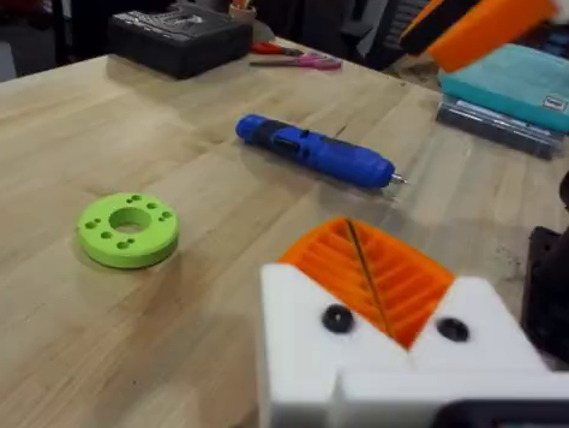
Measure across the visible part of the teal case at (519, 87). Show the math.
Real size ≈ 11.0 cm
Opposite edges: (510, 114), (532, 50)
Size in the image = √((532 - 510)² + (114 - 50)²) = 68 px
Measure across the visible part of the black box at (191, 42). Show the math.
Real size ≈ 23.3 cm
Opposite edges: (112, 17), (238, 58)
Size in the image = √((238 - 112)² + (58 - 17)²) = 133 px
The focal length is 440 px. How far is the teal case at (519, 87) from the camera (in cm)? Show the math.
Depth = focal length × real size / size in the image = 440 × 11.0 / 68 = 71.2 cm
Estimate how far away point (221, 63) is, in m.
0.801
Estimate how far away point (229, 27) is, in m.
0.796
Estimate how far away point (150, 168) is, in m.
0.504
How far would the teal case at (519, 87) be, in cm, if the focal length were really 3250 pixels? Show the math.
Depth = focal length × real size / size in the image = 3250 × 11.0 / 68 = 525.7 cm
